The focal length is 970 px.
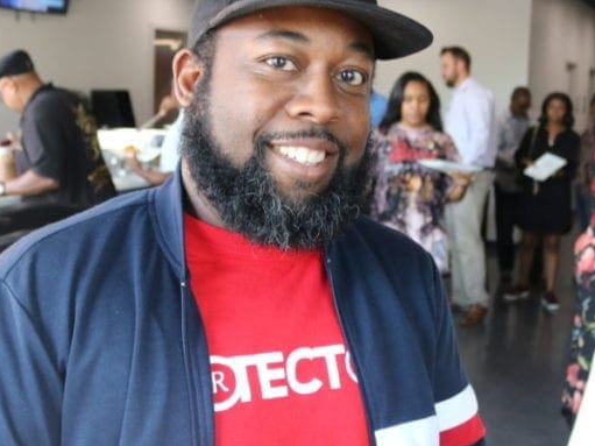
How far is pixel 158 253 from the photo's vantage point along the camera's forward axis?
111 cm

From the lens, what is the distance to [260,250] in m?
1.18

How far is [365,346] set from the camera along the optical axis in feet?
3.85

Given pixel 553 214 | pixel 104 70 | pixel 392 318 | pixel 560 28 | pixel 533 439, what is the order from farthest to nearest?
pixel 560 28, pixel 104 70, pixel 553 214, pixel 533 439, pixel 392 318

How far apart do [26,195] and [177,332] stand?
3484 millimetres

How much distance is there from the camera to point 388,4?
10.3 m

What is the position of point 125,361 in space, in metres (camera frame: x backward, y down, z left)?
(-1.03, 0.15, 0.18)

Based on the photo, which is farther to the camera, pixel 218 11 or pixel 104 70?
pixel 104 70

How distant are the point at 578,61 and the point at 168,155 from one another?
1003 centimetres

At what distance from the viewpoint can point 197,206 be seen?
47.0 inches

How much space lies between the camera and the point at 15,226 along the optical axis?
3826 mm

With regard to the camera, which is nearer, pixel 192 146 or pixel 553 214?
pixel 192 146

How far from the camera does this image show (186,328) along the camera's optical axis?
106 cm

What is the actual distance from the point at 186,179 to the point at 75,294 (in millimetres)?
233

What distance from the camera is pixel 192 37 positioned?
45.3 inches

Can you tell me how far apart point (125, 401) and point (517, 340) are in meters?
5.26

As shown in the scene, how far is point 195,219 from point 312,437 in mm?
300

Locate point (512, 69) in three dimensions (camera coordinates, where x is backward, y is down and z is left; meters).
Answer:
(-9.78, -1.53, -2.14)

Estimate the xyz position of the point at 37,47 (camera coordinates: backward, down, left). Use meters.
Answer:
(-8.80, -1.57, 2.33)

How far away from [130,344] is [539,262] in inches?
289

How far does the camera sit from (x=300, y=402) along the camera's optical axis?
1.11m

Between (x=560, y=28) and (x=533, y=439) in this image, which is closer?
(x=533, y=439)

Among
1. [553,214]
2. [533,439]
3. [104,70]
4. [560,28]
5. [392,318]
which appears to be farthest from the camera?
[560,28]
